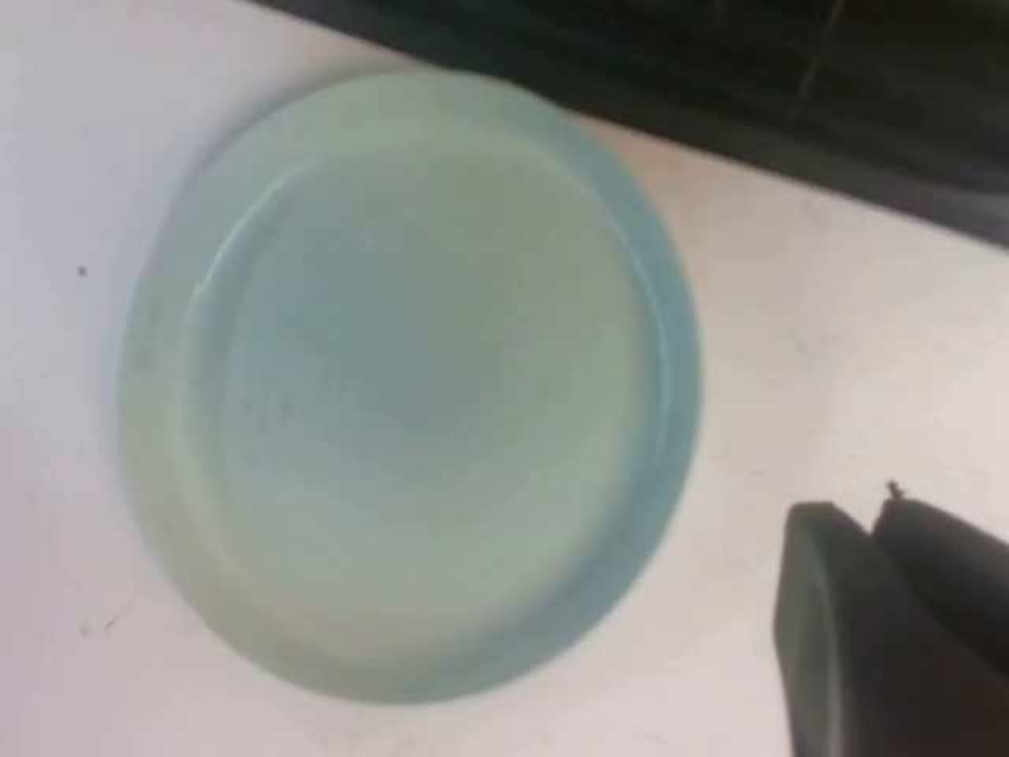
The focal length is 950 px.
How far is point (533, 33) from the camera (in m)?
0.278
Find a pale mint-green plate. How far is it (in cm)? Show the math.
Location: (407, 393)
Edge pixels: (409, 74), (409, 701)
Span in pixels = 701 − 74 = 627 px
Physical span ≈ 20.1 cm
Distance from the camera = focal length × physical span / span in pixels = 950 × 20.1 / 627 = 30.5 cm
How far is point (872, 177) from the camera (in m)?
0.249
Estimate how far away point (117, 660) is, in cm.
33.9
